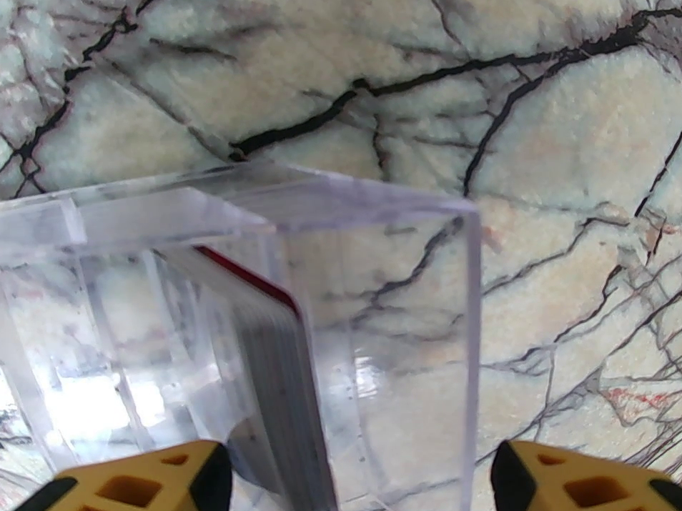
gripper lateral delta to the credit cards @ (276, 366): Left 16 millimetres.
